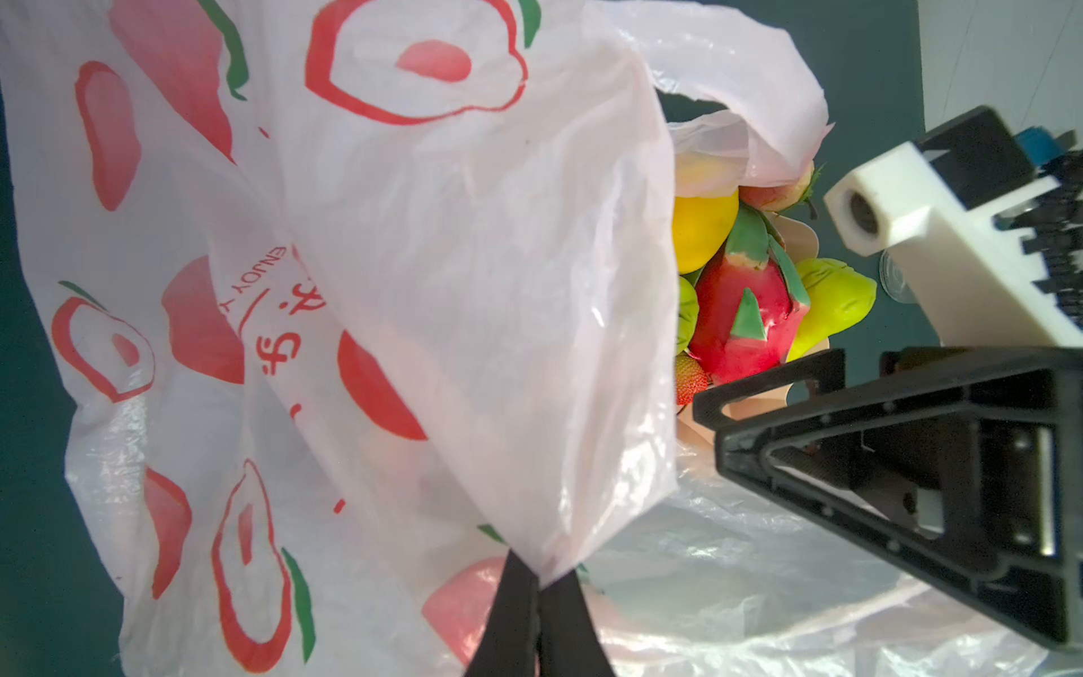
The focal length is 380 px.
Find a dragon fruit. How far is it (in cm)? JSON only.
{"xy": [739, 317], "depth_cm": 29.0}
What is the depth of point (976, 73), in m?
0.578
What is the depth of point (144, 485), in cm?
18.2
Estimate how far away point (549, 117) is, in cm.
9.2
